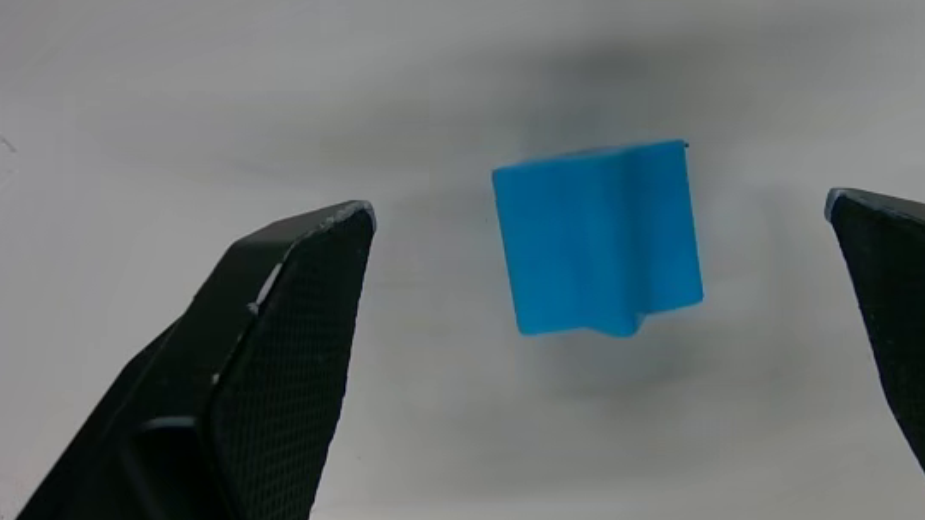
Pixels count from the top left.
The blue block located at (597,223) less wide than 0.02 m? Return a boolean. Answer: false
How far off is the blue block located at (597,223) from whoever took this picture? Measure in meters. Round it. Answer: 0.10 m
